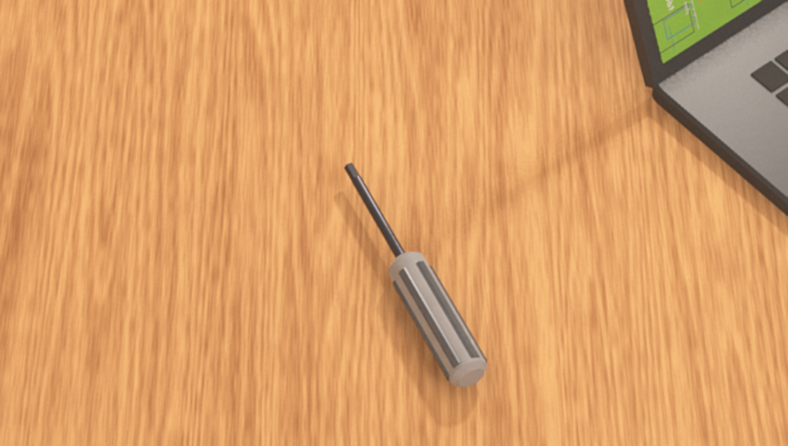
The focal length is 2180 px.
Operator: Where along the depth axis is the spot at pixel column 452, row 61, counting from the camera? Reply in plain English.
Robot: The spot at pixel column 452, row 61 sits 1201mm from the camera.
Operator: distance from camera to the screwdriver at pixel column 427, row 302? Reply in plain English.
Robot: In camera coordinates, the screwdriver at pixel column 427, row 302 has a depth of 1076mm.
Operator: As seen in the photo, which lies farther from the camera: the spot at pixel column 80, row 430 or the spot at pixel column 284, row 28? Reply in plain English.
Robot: Of the spot at pixel column 80, row 430 and the spot at pixel column 284, row 28, the one farther from the camera is the spot at pixel column 284, row 28.
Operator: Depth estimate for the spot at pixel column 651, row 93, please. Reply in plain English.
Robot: In this image, the depth of the spot at pixel column 651, row 93 is roughly 1193mm.
